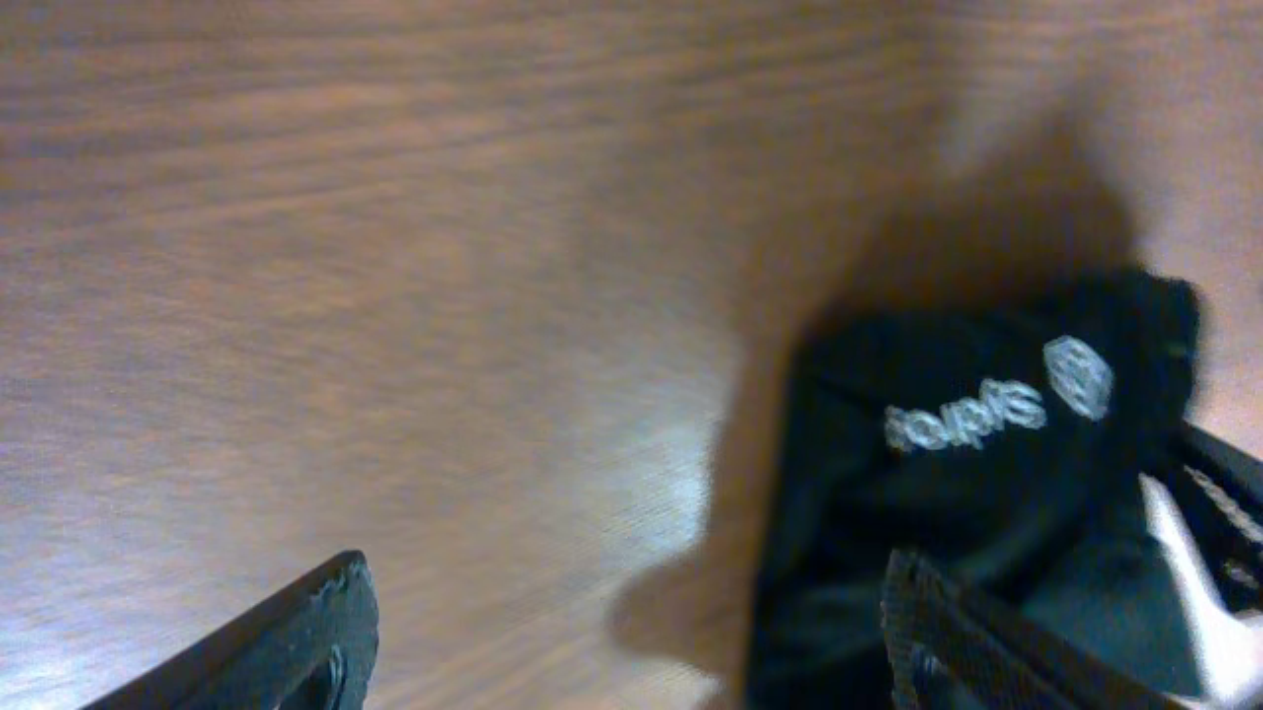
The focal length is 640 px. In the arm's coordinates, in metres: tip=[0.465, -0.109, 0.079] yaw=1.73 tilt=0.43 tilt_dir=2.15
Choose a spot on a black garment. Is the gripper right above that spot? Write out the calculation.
Black garment: at (979, 423)
Where the gripper would land: (502, 395)
Error right in the image ≈ 0.143 m
Error up in the image ≈ -0.017 m
Image right, in the arm's axes = (cos(yaw), sin(yaw)) = (cos(1.73), sin(1.73)) = (-0.159, 0.987)
Image up, in the arm's axes = (-sin(yaw), cos(yaw)) = (-0.987, -0.159)
Move = error right · image right + error up · image up = 0.143 · (-0.159, 0.987) + (-0.017) · (-0.987, -0.159) = (-0.006, 0.144) m
Target = tip + move = (0.465, -0.109) + (-0.006, 0.144) = (0.459, 0.035) m
Length of the move = √((-0.006)² + 0.144²) = 0.144 m
Lined up (within 0.02 m)? 0.144 ≥ 0.02, so no
